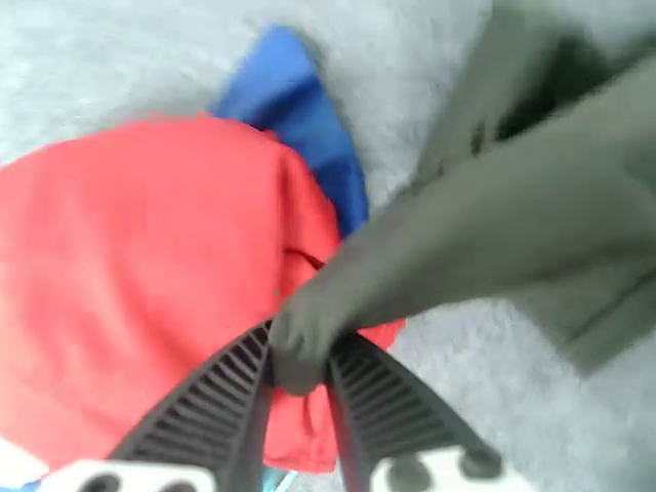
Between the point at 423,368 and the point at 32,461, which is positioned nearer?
the point at 32,461

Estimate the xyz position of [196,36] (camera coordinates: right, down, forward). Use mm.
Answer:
(-75, -122, 270)

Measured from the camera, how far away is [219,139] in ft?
0.54

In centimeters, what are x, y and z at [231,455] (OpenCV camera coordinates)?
(-1.7, 3.6, 8.1)

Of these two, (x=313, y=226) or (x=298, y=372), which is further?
(x=313, y=226)

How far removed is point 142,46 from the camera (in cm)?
28.1

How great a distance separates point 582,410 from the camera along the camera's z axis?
8.79 inches

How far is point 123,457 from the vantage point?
0.08m

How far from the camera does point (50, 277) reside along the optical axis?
150mm

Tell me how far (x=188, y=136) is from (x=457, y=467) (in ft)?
0.46

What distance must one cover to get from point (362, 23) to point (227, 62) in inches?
3.13

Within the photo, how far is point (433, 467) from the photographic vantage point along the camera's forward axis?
7.4 centimetres

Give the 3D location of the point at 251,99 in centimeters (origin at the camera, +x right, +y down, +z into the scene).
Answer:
(-3.9, -7.7, 24.2)

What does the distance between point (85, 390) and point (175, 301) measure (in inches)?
1.47

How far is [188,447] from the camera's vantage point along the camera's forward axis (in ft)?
0.27

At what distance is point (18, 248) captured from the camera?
0.15 m

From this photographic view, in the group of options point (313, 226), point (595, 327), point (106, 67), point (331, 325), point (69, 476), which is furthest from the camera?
point (106, 67)

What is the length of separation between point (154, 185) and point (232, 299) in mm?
48

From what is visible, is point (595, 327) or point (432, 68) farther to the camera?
point (432, 68)

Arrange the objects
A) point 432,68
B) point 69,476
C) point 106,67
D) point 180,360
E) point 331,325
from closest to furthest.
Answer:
point 69,476 → point 331,325 → point 180,360 → point 432,68 → point 106,67

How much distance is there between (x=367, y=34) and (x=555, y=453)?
231mm

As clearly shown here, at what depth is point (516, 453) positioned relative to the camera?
232 mm

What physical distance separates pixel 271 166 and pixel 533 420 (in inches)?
7.13
